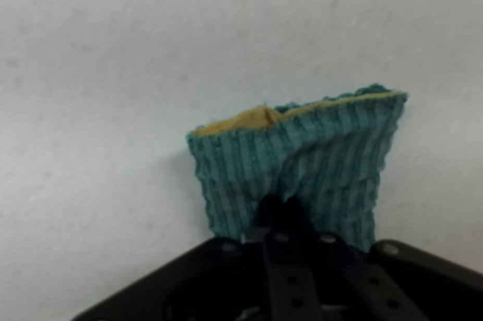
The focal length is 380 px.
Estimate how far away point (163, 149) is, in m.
0.168
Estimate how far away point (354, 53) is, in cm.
15.6
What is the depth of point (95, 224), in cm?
18.0
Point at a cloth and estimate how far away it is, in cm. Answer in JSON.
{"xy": [302, 150], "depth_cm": 14.7}
